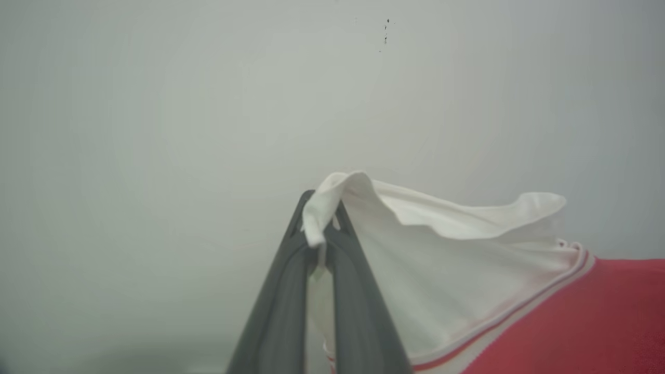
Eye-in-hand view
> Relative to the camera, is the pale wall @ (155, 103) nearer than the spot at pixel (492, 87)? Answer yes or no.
Yes
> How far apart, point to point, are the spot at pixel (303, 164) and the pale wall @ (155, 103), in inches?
10.7 in or so.
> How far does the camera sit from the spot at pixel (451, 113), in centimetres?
Somewhere near 49.4 cm.
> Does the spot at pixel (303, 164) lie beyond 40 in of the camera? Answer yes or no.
No
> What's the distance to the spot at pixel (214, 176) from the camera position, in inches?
About 18.2 in.
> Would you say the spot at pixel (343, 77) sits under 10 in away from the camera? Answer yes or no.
No
